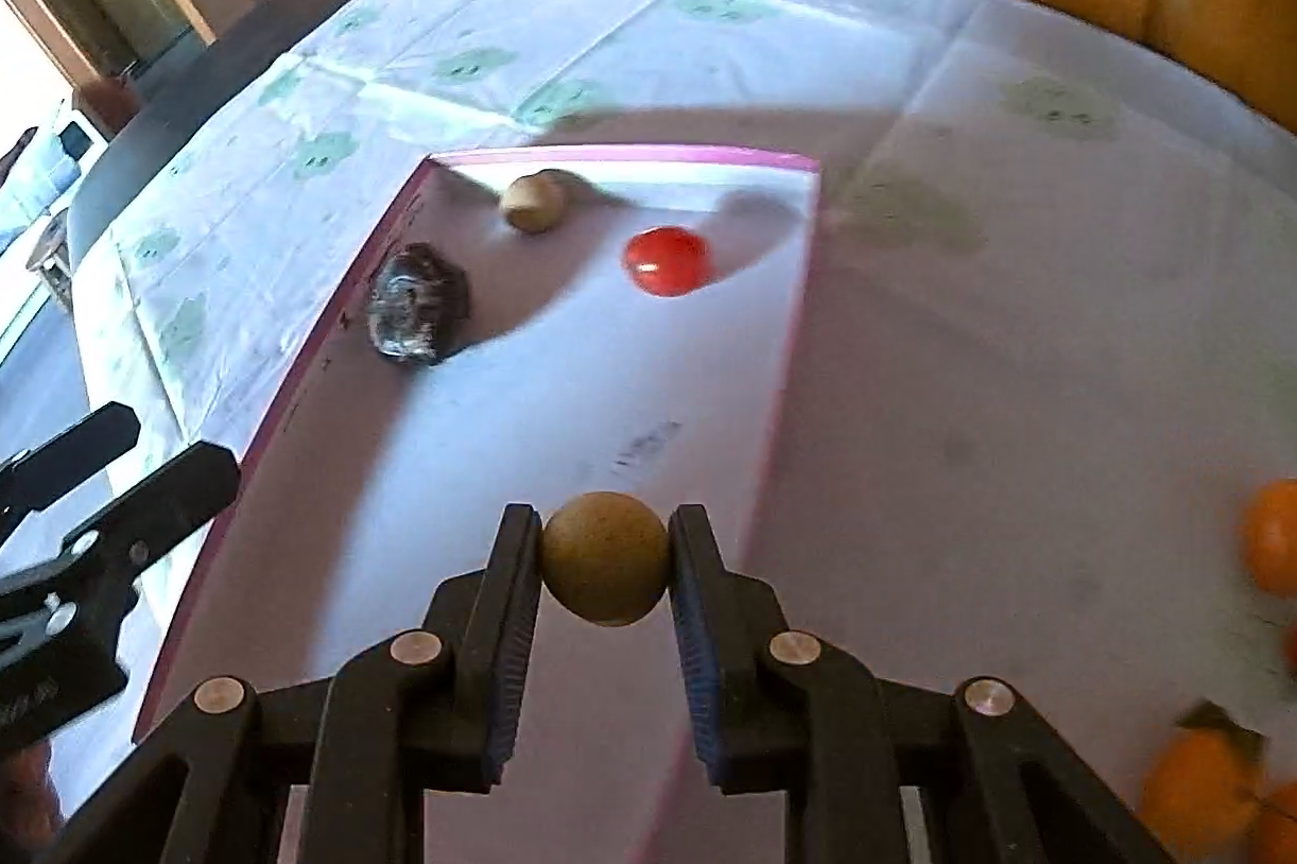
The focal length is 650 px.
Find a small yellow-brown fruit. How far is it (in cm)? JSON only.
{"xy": [602, 545], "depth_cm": 10.9}
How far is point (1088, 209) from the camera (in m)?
0.218
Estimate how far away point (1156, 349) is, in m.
0.181
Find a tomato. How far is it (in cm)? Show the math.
Position in the image: (667, 262)
Opposite edges: (623, 261), (710, 261)
Span in pixels = 710 − 623 = 87 px
True span ≈ 3.2 cm
Distance = focal length × true span / span in pixels = 650 × 3.2 / 87 = 23.9 cm
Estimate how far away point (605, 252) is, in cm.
27.1
